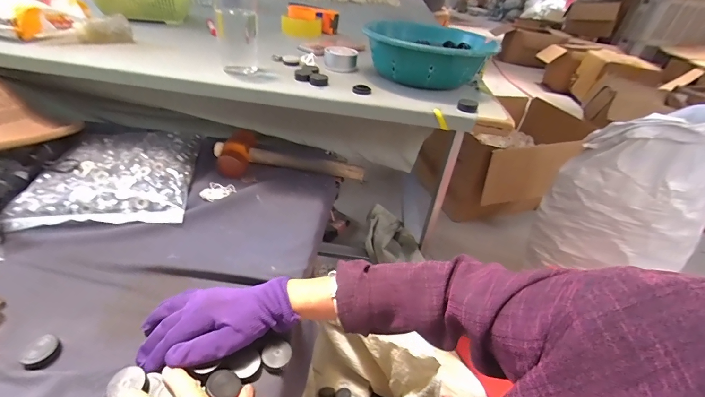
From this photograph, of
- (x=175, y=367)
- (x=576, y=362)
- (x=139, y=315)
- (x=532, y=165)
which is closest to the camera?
(x=576, y=362)

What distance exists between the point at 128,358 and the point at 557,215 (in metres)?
0.978

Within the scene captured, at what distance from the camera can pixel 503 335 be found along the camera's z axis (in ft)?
0.901

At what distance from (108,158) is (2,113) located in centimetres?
17.7

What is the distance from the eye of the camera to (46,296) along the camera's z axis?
0.401 meters

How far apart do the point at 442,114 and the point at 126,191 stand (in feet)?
1.737

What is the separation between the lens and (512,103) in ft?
5.567

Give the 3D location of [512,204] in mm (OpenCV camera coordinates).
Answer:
(648, 26, 1310)

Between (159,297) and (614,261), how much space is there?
97.2 cm

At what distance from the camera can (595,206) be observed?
79.6 centimetres

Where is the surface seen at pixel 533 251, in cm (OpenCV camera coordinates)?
(54.9, 15.9, 98.2)

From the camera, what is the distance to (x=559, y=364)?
0.697 ft

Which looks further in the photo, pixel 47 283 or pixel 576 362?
pixel 47 283

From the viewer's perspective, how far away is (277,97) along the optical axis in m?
0.541

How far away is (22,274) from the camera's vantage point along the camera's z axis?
421mm

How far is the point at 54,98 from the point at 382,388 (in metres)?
0.977

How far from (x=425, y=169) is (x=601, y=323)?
126.2cm

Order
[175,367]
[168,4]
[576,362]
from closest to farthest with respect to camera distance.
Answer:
[576,362]
[175,367]
[168,4]

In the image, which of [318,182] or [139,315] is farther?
[318,182]

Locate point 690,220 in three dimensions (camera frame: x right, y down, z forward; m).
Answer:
(0.755, 0.048, 0.725)

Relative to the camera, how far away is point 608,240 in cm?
79.2

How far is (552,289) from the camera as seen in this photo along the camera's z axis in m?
0.254
